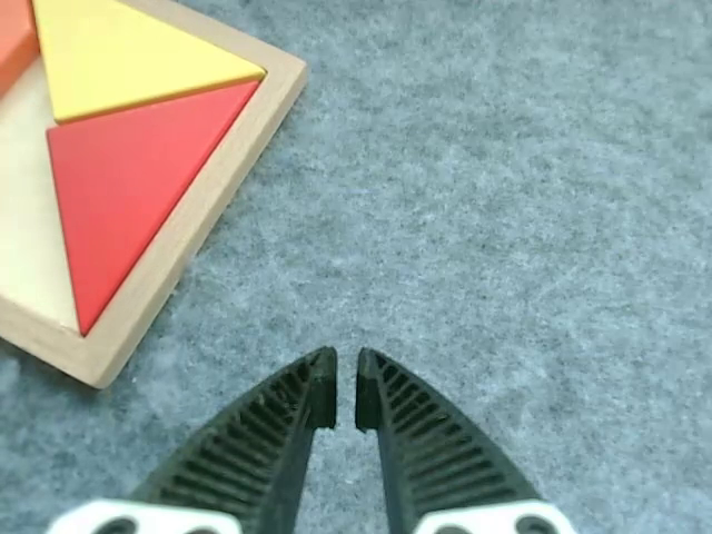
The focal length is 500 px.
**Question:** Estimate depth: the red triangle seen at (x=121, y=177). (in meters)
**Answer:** Roughly 0.153 m

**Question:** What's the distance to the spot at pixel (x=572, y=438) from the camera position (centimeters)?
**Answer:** Roughly 14.7 cm

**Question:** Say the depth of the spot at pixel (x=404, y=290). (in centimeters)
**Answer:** Roughly 15.8 cm

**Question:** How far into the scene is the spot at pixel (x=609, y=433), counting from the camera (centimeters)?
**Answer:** Roughly 14.8 cm

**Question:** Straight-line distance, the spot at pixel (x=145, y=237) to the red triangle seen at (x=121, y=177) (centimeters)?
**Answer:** Roughly 2.1 cm

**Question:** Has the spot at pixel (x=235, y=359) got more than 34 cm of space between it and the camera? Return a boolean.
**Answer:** False

